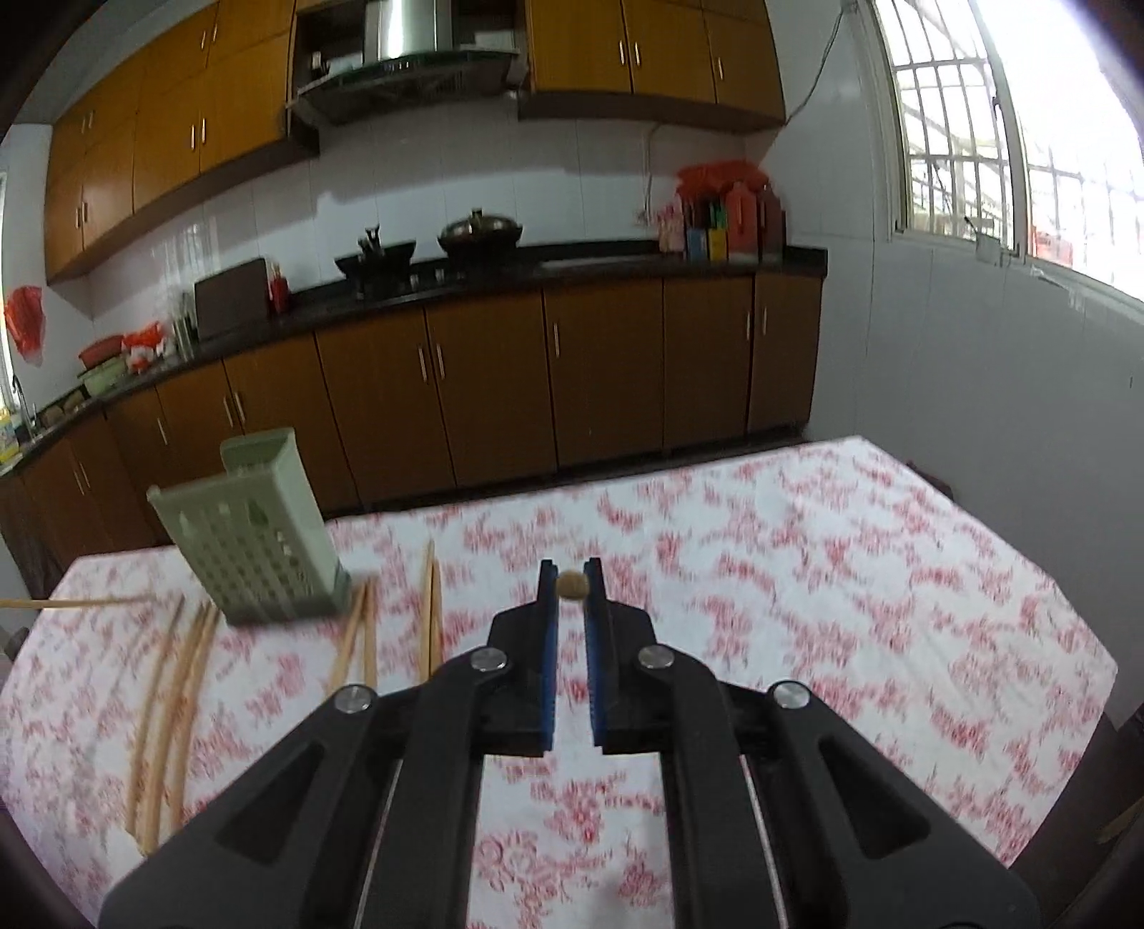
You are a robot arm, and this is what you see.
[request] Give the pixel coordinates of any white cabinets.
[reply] Not in frame.
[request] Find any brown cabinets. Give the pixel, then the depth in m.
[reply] (500, 379), 1.41 m
